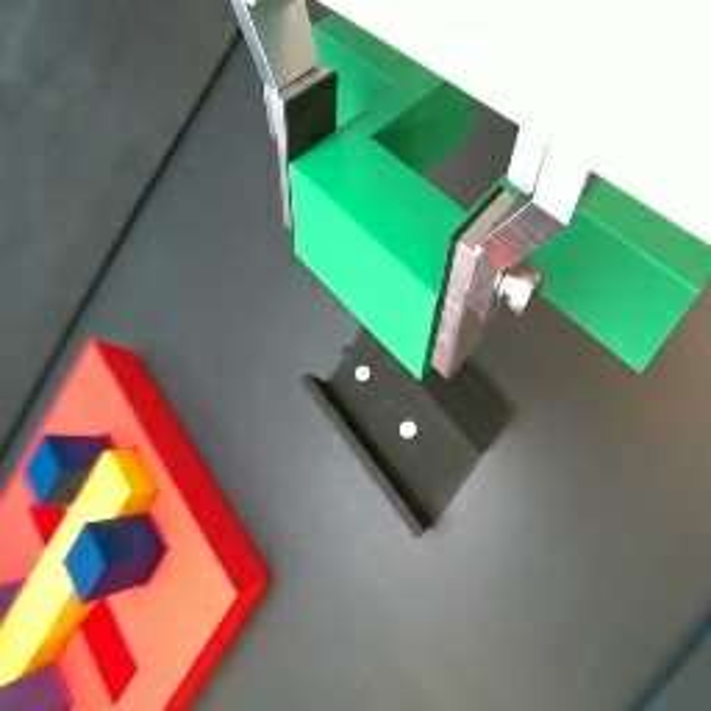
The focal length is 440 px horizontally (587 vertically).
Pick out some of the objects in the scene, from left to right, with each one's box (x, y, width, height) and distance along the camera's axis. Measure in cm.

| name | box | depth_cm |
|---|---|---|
| yellow block | [0, 450, 158, 236] | 34.6 |
| red puzzle board | [0, 342, 269, 369] | 33.0 |
| blue block | [25, 436, 86, 69] | 32.4 |
| blue block | [64, 514, 103, 89] | 30.1 |
| black metal bracket | [306, 331, 199, 205] | 33.5 |

